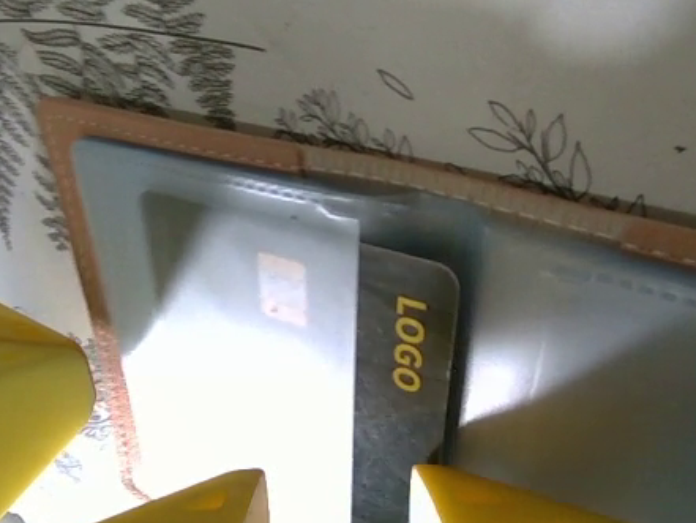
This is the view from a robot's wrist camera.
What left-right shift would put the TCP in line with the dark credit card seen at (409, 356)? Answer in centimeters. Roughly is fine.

1 cm to the right

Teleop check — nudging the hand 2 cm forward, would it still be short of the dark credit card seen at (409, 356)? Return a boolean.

false

